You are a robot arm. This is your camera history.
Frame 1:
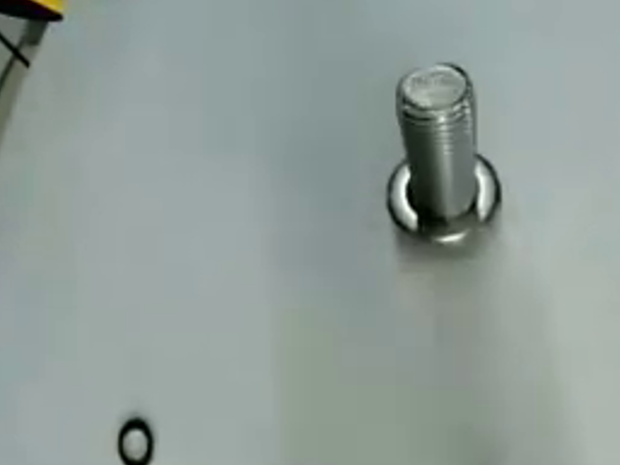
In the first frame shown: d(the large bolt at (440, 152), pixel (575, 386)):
8.1 cm
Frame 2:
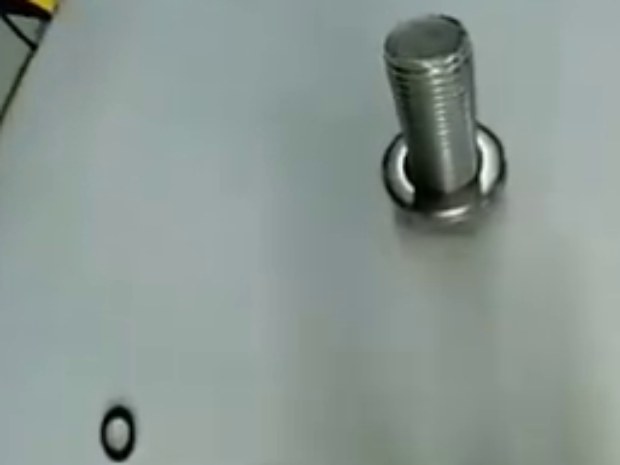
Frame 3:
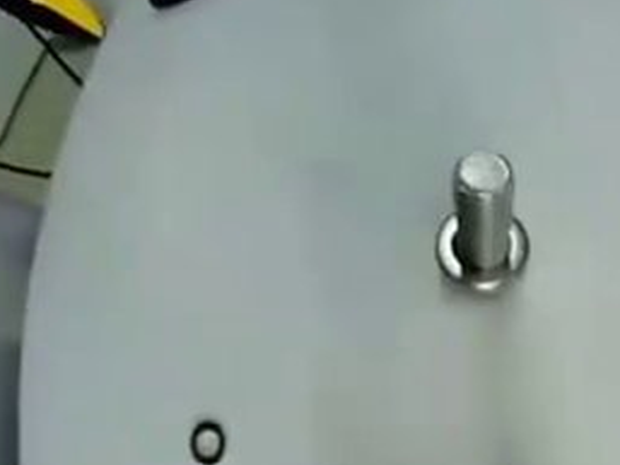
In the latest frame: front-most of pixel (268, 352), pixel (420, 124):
pixel (268, 352)
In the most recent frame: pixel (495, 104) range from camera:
24.1 cm
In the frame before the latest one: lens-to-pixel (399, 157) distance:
15.5 cm
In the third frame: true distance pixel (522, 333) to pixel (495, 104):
12.1 cm
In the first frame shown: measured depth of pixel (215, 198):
20.8 cm
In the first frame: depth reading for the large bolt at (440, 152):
12.5 cm
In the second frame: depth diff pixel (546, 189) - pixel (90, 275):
-5.2 cm
